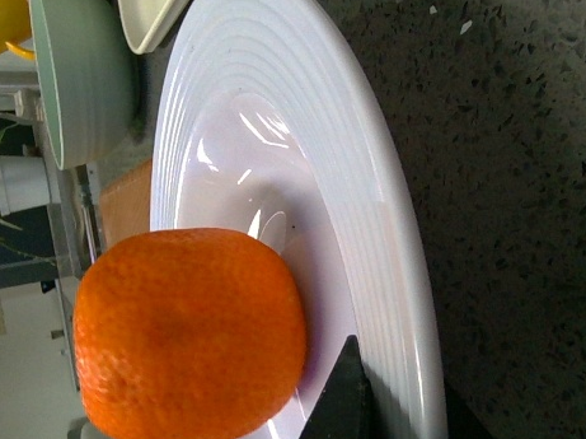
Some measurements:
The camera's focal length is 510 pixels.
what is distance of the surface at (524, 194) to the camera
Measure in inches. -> 3.9 in
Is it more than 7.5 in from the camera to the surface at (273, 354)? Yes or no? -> no
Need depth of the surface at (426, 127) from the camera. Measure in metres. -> 0.120 m
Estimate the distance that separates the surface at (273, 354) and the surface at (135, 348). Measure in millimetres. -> 38 mm
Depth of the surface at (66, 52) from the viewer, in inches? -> 12.1 in
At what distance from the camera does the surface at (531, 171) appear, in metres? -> 0.096 m
